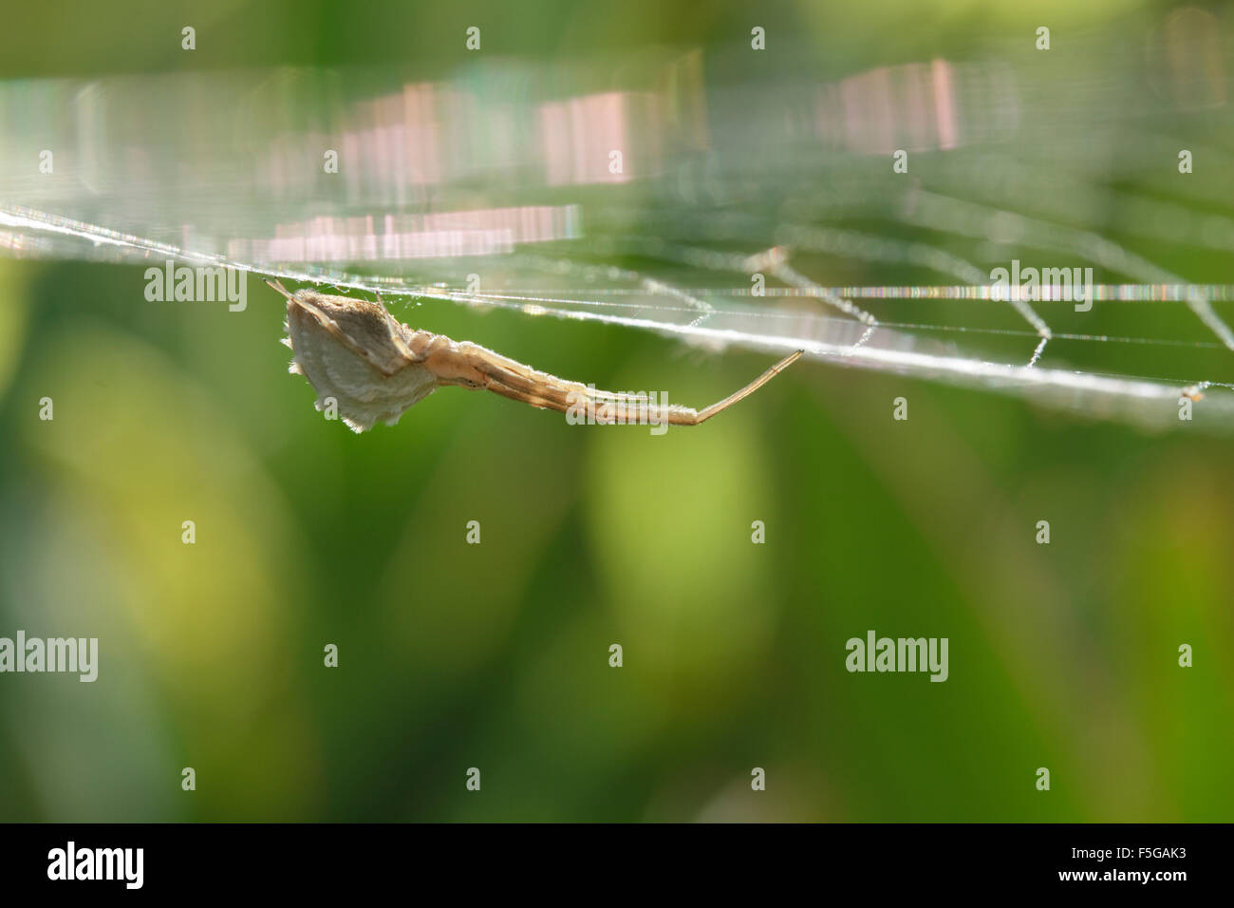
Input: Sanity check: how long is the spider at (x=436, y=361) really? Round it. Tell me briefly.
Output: The maximum extent of the spider at (x=436, y=361) is roughly 1 centimeter.
